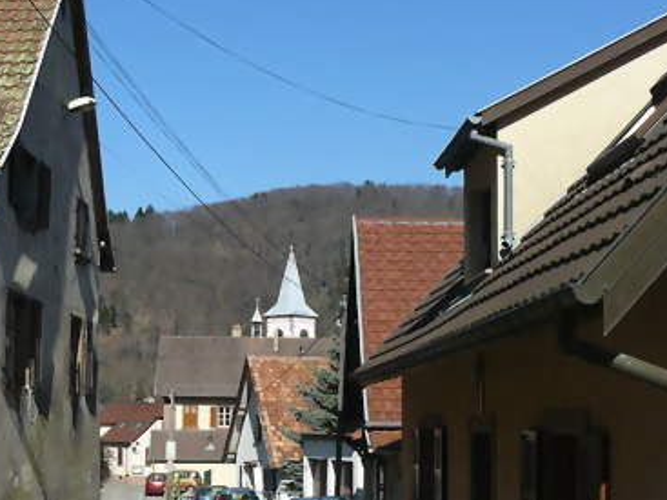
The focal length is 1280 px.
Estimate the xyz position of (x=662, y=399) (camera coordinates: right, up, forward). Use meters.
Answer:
(1.64, -0.75, 6.50)

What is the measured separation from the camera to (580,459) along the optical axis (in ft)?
26.0

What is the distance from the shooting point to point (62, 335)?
23122 mm

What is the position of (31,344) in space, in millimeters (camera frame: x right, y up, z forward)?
(-4927, -1542, 20648)

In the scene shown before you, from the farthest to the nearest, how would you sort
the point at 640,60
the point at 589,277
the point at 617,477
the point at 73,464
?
the point at 73,464 → the point at 640,60 → the point at 617,477 → the point at 589,277

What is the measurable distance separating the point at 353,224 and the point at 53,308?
6706mm

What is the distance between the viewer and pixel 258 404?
175 feet

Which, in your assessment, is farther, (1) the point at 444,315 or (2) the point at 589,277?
(1) the point at 444,315

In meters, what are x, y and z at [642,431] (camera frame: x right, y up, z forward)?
(1.60, -0.95, 6.77)

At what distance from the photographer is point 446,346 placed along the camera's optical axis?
9.28 m

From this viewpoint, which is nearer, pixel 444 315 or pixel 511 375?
pixel 511 375

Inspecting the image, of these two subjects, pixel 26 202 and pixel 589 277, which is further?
pixel 26 202

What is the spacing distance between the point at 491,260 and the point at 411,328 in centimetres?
252

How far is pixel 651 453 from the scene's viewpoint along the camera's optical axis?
6.64 metres

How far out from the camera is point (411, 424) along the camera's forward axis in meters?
15.5

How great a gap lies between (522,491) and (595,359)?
3.14 meters

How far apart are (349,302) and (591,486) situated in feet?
60.4

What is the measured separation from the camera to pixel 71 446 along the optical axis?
23830 mm

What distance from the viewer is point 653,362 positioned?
659 cm

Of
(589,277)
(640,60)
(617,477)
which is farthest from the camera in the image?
(640,60)

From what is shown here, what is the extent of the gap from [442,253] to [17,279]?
31.9ft

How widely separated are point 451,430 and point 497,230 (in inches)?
82.1

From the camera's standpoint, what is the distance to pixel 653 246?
604 centimetres
